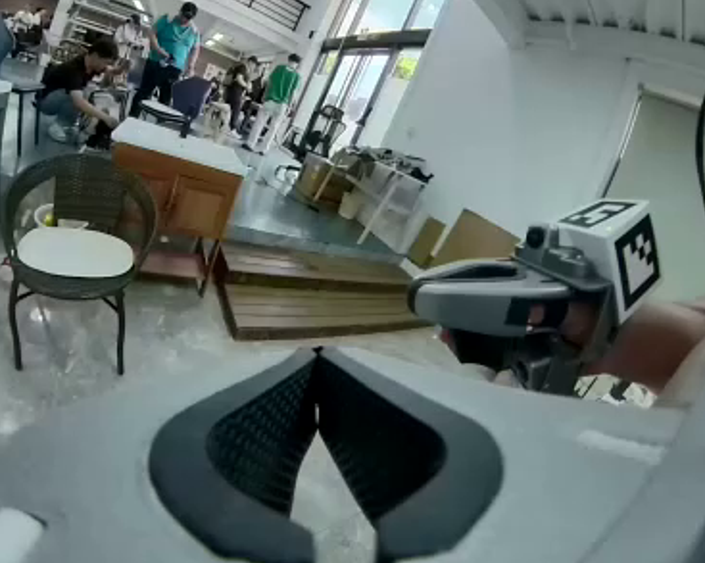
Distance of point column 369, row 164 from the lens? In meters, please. around 2.96 meters
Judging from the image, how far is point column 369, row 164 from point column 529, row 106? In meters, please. around 1.69 meters
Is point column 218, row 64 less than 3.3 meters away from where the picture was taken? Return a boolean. false
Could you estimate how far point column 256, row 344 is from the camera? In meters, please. around 1.48 meters
